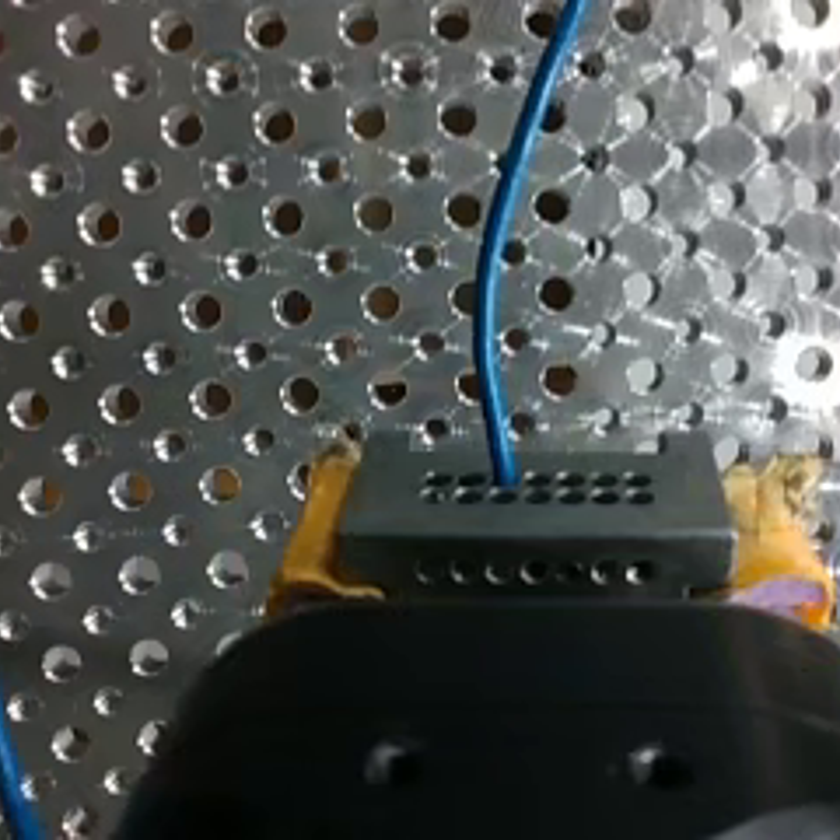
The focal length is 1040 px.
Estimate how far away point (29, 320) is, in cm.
23.7
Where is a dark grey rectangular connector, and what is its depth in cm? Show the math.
Pixel: (610, 526)
Edge pixels: (344, 516), (729, 516)
Span in pixels = 729 − 344 = 385 px
True span ≈ 4.1 cm
Depth = focal length × true span / span in pixels = 1040 × 4.1 / 385 = 11.1 cm
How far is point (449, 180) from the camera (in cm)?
23.6
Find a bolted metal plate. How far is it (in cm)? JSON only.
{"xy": [141, 201], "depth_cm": 23.2}
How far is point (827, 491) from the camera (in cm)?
25.2
